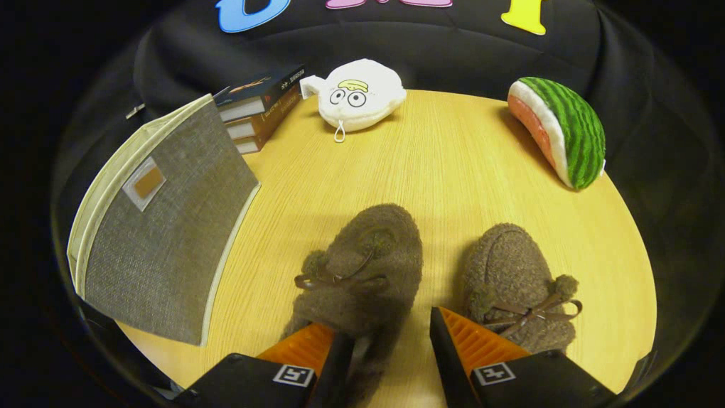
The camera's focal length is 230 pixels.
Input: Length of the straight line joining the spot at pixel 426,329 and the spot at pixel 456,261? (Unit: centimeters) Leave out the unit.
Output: 8.3
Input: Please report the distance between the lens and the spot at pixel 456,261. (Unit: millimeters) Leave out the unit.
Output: 212
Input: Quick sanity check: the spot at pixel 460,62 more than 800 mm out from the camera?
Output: no
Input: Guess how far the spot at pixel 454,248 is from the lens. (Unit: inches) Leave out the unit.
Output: 8.8
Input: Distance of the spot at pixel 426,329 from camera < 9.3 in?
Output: yes
